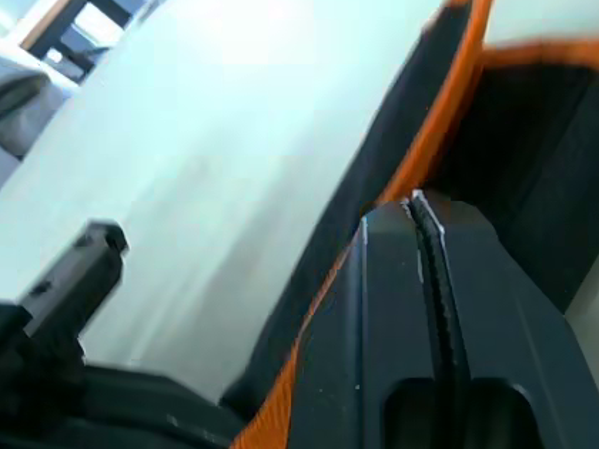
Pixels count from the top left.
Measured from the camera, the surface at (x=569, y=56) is 11.0 cm away.
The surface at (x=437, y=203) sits 9.0 cm from the camera.
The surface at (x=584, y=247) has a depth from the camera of 9.8 cm.
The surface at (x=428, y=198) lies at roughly 9.2 cm from the camera.
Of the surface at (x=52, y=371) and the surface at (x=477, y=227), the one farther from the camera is the surface at (x=52, y=371).
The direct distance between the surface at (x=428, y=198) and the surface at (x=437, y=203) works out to 0.3 cm.
